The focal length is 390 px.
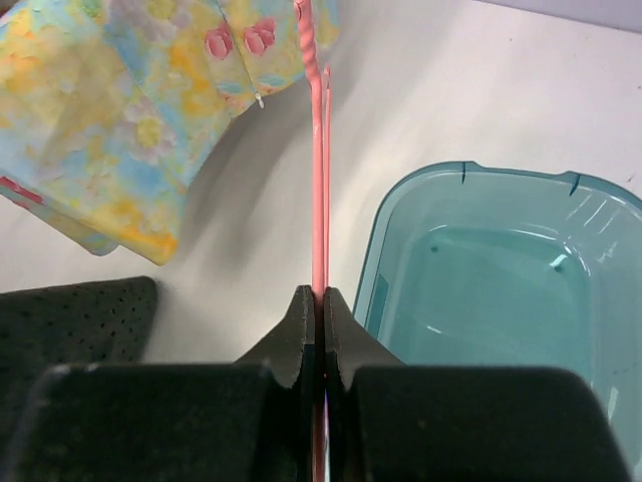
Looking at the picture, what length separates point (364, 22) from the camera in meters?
0.58

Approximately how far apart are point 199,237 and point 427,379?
50.3 centimetres

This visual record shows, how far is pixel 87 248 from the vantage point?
0.33 metres

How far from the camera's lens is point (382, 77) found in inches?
21.26

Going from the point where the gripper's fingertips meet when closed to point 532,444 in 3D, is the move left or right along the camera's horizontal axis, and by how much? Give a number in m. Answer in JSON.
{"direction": "right", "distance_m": 0.018}

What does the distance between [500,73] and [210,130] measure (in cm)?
38.9

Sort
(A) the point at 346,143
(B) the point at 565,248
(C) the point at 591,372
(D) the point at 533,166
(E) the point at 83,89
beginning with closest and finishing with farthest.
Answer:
1. (E) the point at 83,89
2. (C) the point at 591,372
3. (B) the point at 565,248
4. (D) the point at 533,166
5. (A) the point at 346,143

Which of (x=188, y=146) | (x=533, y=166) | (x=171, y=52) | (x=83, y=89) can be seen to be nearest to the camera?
(x=83, y=89)

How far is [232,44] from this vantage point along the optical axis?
324 mm

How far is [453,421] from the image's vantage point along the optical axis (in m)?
0.03

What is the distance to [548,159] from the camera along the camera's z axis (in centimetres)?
45.6

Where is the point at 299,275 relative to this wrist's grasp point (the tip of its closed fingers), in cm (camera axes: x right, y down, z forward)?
(-2.8, 1.6, 31.4)

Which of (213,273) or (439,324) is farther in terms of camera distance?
(213,273)

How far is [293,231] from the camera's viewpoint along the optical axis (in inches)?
19.03

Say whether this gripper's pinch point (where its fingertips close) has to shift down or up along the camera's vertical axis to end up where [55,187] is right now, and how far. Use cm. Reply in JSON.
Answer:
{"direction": "up", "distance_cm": 5.5}

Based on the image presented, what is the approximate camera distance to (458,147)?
48.2 cm

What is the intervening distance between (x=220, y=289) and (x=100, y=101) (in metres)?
0.27

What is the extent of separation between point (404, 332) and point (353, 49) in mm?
407

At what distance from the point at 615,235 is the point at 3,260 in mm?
752

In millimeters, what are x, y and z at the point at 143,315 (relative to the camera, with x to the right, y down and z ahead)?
(-208, 81, 449)

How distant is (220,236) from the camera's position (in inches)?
19.69

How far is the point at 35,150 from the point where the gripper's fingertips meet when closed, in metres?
0.20

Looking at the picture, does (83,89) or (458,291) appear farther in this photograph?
(458,291)

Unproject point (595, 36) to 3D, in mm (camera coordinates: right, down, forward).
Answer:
(348, -268, 500)

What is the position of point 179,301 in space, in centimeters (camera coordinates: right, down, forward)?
(-17.8, 6.9, 47.9)

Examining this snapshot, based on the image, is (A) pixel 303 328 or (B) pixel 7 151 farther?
(B) pixel 7 151

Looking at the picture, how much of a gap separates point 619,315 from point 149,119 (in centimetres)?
43.9
